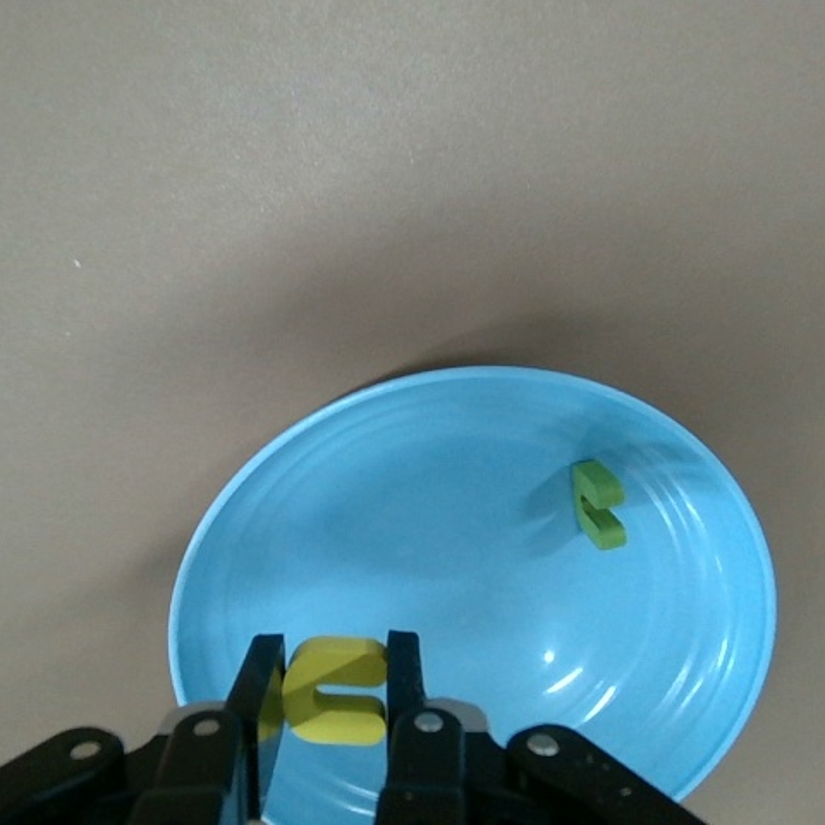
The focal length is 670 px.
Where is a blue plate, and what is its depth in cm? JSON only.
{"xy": [409, 507], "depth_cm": 22.1}
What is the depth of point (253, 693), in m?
0.132
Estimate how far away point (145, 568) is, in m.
0.233
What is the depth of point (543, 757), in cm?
10.6
